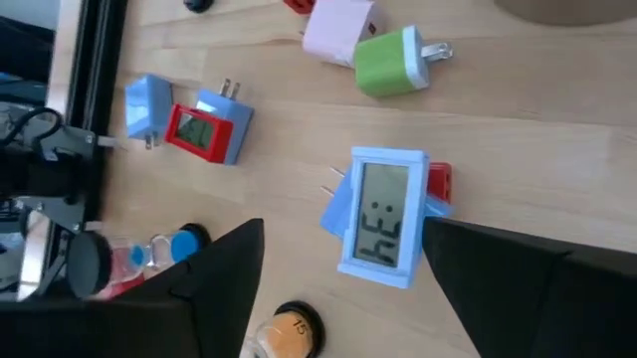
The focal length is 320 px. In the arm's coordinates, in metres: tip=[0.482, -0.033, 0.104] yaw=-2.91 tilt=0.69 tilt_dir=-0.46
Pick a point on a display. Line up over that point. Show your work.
Display: pixel (376, 248)
Where the gripper would land: (395, 224)
Error right in the image: about -0.009 m
Error up in the image: about -0.012 m
Image right, in the arm's axes = (cos(yaw), sin(yaw)) = (cos(-2.91), sin(-2.91)) = (-0.973, -0.230)
Image up, in the arm's axes = (-sin(yaw), cos(yaw)) = (0.230, -0.973)
Move = error right * image right + error up * image up = -0.009 * (-0.973, -0.230) + (-0.012) * (0.230, -0.973) = (0.006, 0.014) m
Goal = tip + move = (0.482, -0.033) + (0.006, 0.014) = (0.488, -0.019) m
Length of the move = sqrt(0.006^2 + 0.014^2) = 0.015 m
Lined up already (within 0.02 m)? 0.015 < 0.02, so yes
